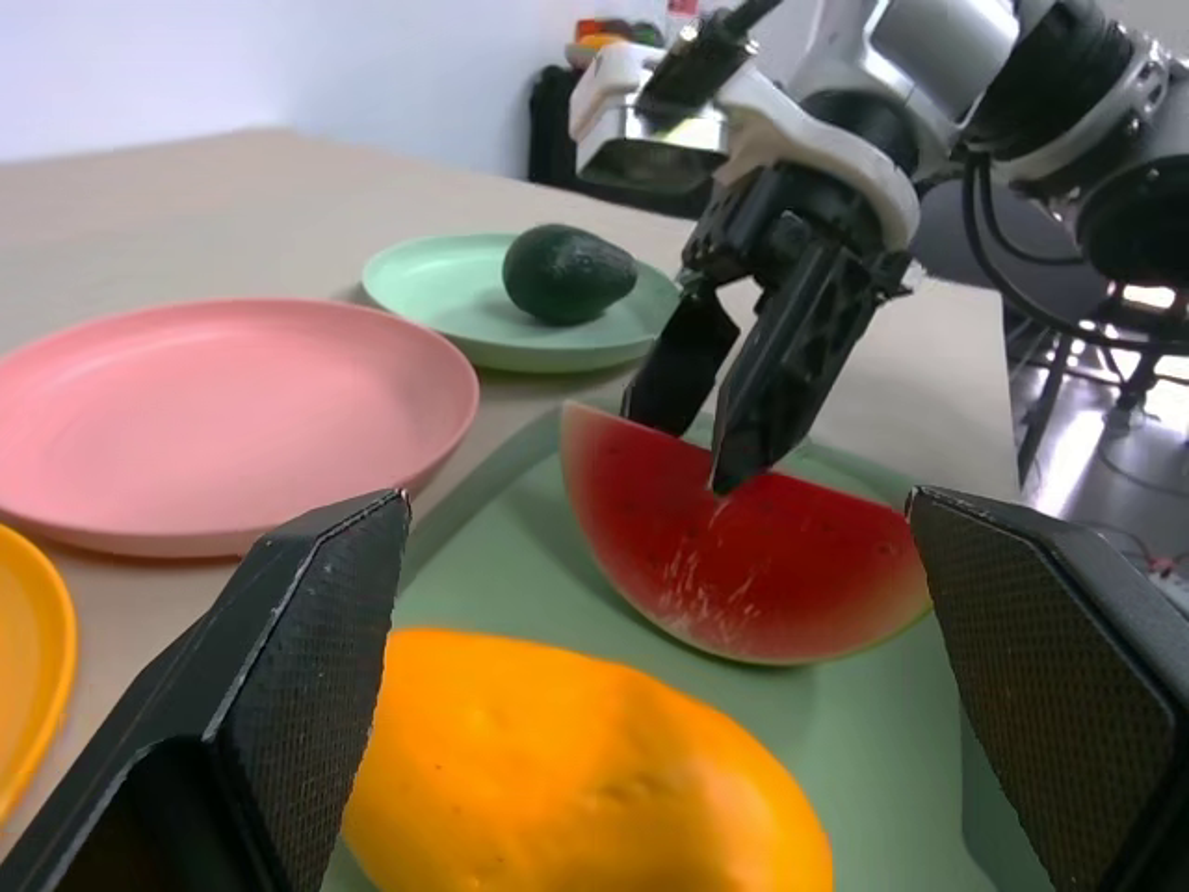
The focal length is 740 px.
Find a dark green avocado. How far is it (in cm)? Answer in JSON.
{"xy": [563, 274], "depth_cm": 39.1}
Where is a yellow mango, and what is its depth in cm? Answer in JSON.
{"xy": [530, 766], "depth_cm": 13.2}
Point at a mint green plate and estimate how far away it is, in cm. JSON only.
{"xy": [439, 283], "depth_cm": 46.4}
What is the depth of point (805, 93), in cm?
22.4
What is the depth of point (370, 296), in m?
0.413
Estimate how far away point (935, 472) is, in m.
0.330
